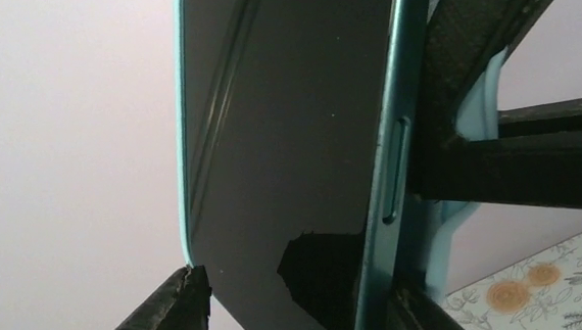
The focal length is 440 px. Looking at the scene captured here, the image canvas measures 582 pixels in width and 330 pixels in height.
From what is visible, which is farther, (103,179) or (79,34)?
(103,179)

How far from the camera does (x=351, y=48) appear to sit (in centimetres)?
8.0

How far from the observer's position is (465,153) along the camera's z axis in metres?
0.068

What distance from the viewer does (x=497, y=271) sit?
479mm

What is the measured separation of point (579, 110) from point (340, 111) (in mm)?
40

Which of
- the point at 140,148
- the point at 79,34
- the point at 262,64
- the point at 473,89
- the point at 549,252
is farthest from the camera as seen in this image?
the point at 549,252

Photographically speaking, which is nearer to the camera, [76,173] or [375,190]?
[375,190]

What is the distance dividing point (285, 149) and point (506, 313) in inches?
16.39

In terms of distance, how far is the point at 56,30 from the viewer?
14.41 inches

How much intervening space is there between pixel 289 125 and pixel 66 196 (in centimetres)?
39.6

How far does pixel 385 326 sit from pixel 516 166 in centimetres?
3.0

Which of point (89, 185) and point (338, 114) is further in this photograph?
point (89, 185)

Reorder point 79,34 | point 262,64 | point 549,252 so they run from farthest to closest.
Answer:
point 549,252 > point 79,34 > point 262,64

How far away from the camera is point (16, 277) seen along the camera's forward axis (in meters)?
0.465

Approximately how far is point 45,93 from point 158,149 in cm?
11.3

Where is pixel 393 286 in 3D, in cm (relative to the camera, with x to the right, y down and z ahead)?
(1.8, 2.2, 8.2)

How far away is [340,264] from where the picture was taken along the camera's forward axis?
0.310 feet

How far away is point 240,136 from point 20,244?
0.430m

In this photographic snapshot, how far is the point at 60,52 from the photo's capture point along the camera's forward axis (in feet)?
1.225

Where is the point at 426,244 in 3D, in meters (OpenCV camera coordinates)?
(0.025, 0.014, 0.083)

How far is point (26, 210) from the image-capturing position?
0.434 metres

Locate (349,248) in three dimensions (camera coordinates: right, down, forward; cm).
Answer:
(1.2, 1.7, 9.1)

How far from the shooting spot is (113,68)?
0.380 m
